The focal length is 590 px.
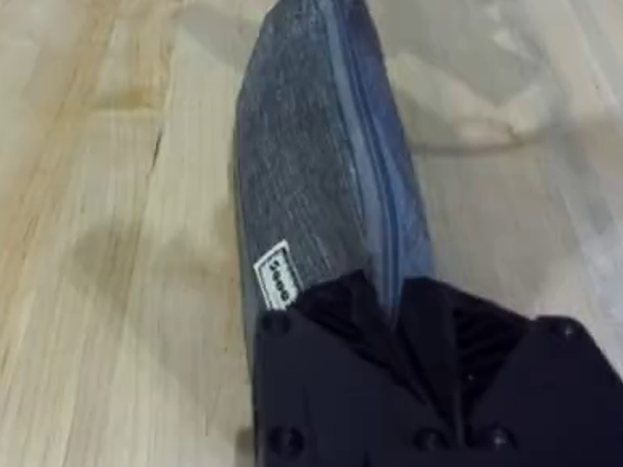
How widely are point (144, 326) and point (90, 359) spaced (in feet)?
0.093

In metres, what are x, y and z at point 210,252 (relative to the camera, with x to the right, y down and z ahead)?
(-0.052, 0.010, 0.296)

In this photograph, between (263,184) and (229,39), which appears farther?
(229,39)

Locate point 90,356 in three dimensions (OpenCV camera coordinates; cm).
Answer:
(-10.0, 5.6, 25.7)

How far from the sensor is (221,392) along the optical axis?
25.3 cm

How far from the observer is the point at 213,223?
0.308 metres

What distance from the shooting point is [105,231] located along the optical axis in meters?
0.299

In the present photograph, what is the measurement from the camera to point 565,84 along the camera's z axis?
1.305ft

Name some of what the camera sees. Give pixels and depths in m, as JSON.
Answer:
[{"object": "bag", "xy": [319, 158], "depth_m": 0.202}]

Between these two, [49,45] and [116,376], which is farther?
[49,45]

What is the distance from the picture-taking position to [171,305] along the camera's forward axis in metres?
0.276

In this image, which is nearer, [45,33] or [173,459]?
[173,459]

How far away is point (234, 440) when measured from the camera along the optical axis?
24.1 cm

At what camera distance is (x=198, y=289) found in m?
0.283

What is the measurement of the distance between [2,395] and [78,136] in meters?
0.161

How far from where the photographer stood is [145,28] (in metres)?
0.404

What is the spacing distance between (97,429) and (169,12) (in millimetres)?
303

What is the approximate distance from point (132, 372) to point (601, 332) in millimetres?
217
